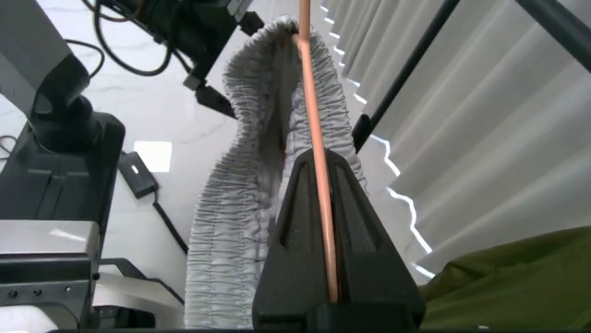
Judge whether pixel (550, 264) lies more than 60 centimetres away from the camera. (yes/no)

No

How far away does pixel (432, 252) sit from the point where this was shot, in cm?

130.5 centimetres

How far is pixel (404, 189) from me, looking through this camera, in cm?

156.5 centimetres

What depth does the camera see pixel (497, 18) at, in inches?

42.5 inches

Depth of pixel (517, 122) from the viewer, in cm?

102.2 centimetres

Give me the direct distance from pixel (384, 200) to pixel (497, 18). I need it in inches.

35.8 inches

